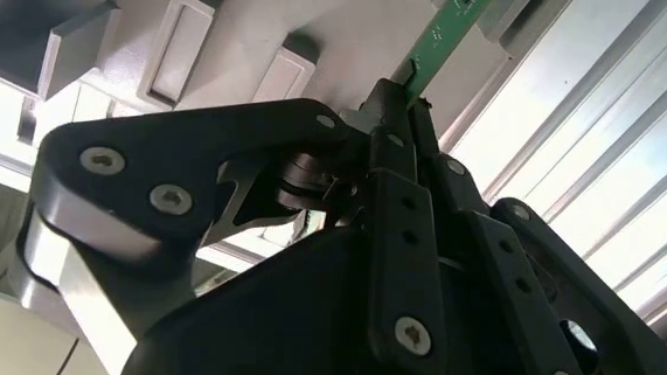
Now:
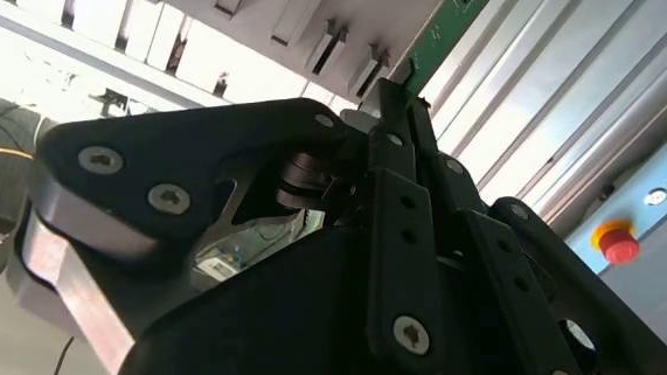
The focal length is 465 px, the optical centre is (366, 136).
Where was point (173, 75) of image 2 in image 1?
hidden
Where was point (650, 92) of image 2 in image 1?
out of view
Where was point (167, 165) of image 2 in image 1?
on the gripper
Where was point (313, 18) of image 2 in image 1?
hidden
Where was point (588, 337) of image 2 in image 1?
on the gripper
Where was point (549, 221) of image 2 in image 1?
hidden
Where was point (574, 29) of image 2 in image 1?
out of view
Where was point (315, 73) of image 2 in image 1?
hidden
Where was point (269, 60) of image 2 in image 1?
hidden
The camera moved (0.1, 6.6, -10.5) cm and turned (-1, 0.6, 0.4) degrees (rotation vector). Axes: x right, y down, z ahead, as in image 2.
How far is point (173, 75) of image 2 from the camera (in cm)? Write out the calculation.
In image 1: hidden, so can't triangulate
Depth by eye ≈ 36.6 cm
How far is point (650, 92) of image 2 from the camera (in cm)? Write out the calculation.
In image 1: out of view, so can't triangulate
Depth by eye ≈ 36.6 cm
